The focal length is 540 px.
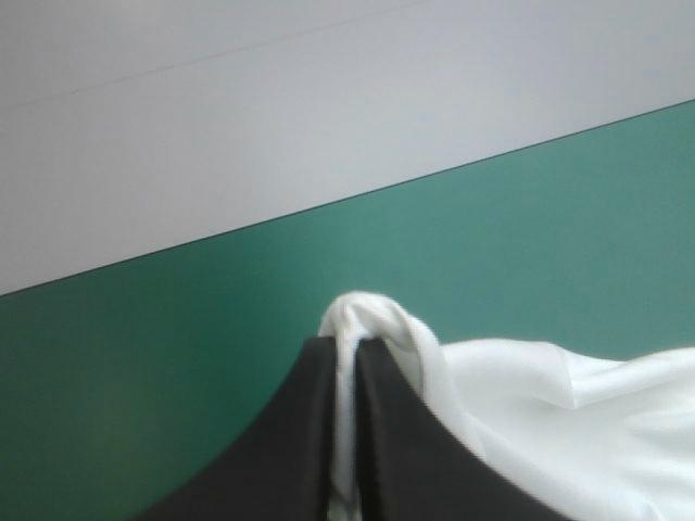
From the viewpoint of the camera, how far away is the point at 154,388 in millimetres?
396

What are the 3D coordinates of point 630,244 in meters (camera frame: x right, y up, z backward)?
(0.230, -0.009, -0.434)

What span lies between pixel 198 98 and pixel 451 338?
386 mm

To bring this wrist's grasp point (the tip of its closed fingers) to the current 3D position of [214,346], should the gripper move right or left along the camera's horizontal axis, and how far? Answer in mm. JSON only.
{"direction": "left", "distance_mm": 100}

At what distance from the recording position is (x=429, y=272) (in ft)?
1.432

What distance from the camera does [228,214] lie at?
498 mm

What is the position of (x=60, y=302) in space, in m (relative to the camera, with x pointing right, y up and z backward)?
(-0.238, -0.058, -0.457)

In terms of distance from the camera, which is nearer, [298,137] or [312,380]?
[312,380]

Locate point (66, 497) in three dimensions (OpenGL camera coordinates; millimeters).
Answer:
(-179, -171, -351)

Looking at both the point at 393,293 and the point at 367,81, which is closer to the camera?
the point at 393,293

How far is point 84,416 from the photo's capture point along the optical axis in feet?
1.271

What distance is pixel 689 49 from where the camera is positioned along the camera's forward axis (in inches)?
22.33

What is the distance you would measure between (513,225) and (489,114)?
0.143 metres

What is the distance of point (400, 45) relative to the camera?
62.1 cm

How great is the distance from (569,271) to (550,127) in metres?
0.170

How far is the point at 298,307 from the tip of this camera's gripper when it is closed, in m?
0.312

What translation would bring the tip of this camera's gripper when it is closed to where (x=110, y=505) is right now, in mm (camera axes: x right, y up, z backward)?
(-150, -142, -226)

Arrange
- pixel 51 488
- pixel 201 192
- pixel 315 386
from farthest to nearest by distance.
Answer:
pixel 201 192
pixel 51 488
pixel 315 386

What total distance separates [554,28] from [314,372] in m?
0.624

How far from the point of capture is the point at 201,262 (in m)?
0.469

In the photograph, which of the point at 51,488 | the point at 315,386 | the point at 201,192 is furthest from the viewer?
the point at 201,192

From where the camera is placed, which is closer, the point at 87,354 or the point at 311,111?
the point at 87,354

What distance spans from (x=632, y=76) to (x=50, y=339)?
0.598 meters

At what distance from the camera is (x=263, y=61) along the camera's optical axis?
0.626 metres

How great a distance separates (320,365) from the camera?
10.0 cm

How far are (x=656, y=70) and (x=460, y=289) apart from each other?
1.111 ft

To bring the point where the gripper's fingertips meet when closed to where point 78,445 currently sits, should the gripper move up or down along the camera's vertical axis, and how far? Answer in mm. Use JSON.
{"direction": "down", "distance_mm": 114}
